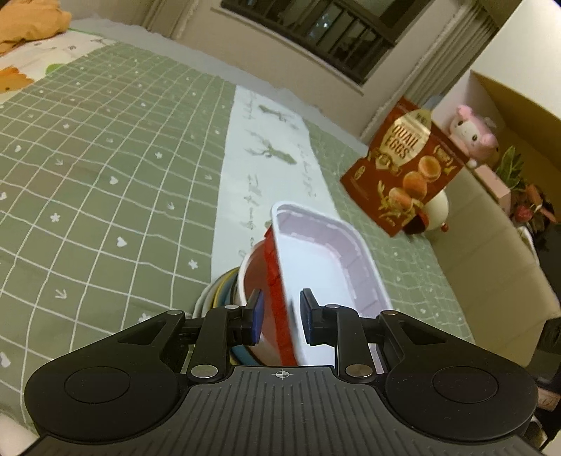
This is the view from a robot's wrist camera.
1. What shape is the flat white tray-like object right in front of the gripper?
Rectangular
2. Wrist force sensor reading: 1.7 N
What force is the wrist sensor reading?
1.7 N
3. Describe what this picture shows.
A black two-fingered gripper is over a table with a green and white cloth, close to a white tray-like object leaning on some round dishes, with a brown packet and a pink plush toy further back.
4. How far does the point at 253,14 lie from the point of view of this shot? Use inches. Return JSON.
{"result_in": 61.1}
5. Estimate depth: the green checked cloth at 105,175. Use inches. Return JSON.
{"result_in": 12.7}
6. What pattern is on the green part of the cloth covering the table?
Checked
7. At what distance from the camera does the point at 274,18 appear? Use inches. Return JSON.
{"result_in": 64.1}
